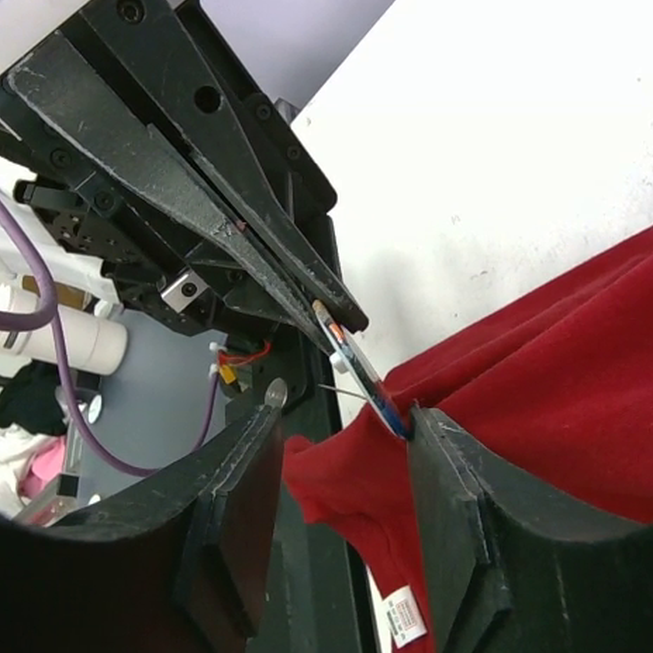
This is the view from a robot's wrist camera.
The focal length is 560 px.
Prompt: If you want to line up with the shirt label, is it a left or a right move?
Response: right

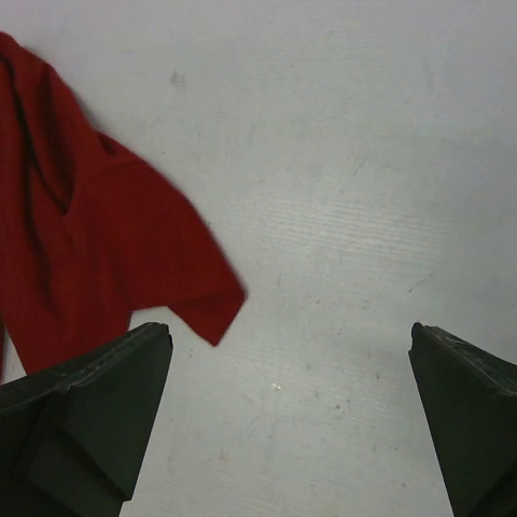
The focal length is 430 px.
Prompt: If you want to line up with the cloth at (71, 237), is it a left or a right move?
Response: left

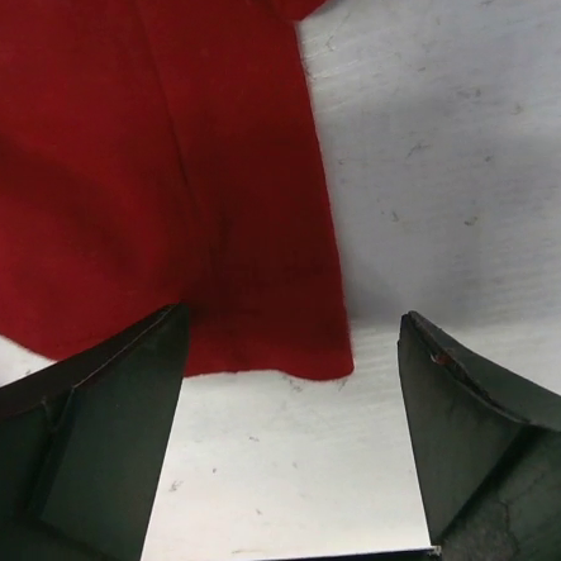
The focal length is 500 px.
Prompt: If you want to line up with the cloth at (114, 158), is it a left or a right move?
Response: left

